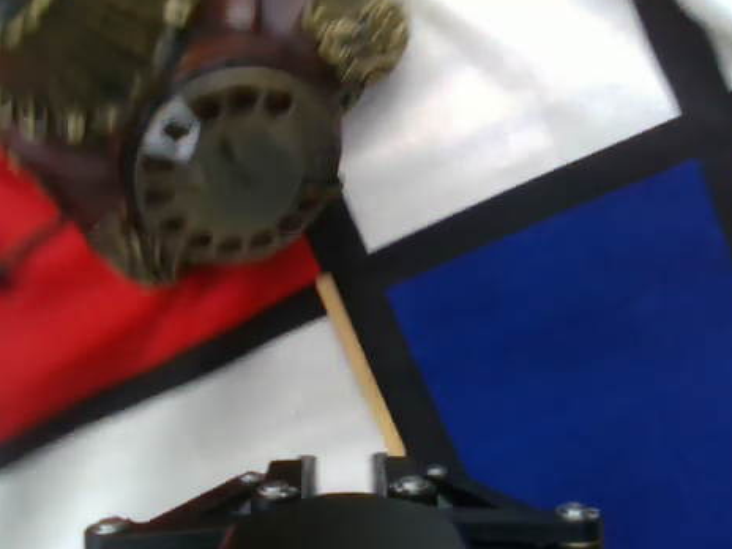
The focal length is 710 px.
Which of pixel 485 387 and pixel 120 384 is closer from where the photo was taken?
pixel 485 387

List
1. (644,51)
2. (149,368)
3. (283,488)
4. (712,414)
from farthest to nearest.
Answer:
(149,368)
(712,414)
(644,51)
(283,488)

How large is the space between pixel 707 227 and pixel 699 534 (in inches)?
6.19

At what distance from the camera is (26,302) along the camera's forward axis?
39.4 cm

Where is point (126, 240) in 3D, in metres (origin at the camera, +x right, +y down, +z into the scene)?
(-0.110, -0.016, 0.326)

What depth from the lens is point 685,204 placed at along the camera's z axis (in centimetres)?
34.3

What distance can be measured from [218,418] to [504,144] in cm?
21.1

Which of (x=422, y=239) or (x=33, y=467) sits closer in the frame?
(x=422, y=239)

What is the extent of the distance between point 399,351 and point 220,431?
111 millimetres

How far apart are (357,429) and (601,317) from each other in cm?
13.9

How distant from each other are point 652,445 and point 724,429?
35 mm

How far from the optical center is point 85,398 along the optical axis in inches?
15.70

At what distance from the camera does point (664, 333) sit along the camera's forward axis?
13.95 inches

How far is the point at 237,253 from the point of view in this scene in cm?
30.6

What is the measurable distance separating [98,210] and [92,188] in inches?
0.52

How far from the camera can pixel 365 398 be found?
1.246 ft

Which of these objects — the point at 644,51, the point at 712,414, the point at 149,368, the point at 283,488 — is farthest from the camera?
the point at 149,368

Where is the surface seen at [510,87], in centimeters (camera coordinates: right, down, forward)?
(6.9, -9.0, 34.4)

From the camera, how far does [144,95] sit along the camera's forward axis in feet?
0.844

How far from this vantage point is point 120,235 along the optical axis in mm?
325

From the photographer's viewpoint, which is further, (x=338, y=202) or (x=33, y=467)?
(x=33, y=467)

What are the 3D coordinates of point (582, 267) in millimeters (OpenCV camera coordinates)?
(107, -4, 354)

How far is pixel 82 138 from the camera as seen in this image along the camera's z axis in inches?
10.57
